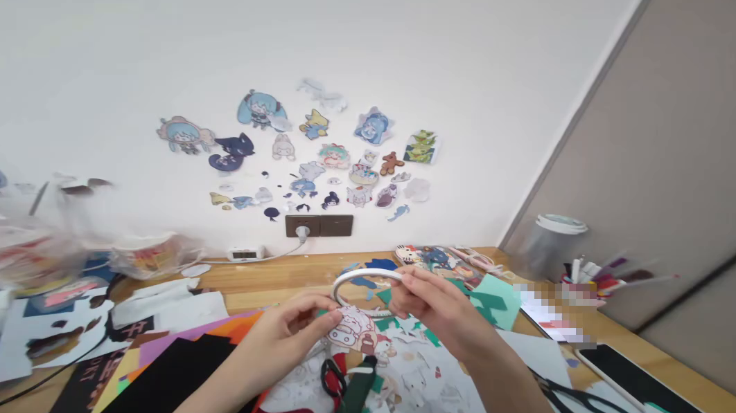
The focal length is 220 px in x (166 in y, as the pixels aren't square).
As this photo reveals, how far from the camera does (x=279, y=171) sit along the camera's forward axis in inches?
18.73

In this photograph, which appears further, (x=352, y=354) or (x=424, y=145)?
(x=424, y=145)

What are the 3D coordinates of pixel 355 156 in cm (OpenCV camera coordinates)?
(-2.9, -15.0, 49.7)

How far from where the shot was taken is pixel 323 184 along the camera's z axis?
51.7cm

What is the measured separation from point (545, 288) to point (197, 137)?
0.89m

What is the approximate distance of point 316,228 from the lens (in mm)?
573

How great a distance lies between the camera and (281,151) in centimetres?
45.4

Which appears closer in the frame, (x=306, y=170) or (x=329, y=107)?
(x=329, y=107)

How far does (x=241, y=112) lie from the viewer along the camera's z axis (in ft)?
1.31

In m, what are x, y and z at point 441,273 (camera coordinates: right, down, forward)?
(0.179, 0.222, 0.542)

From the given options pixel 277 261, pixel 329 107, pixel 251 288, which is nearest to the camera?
pixel 329 107

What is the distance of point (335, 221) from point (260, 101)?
374 mm

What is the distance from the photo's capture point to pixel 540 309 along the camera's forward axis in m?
0.55

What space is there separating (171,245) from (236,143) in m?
0.33

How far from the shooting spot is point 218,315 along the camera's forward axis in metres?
0.38

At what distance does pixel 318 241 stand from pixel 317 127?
0.38 metres

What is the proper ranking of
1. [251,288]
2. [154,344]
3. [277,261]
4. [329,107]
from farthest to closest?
[277,261]
[251,288]
[329,107]
[154,344]

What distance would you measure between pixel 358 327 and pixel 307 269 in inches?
15.08

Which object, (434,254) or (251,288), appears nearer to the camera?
(251,288)

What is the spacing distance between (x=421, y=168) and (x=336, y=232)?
0.32 meters

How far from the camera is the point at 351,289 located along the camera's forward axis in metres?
0.48

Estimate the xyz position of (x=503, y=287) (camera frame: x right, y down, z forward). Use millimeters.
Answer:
(306, 245, 503)

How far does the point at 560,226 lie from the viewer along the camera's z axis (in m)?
0.55
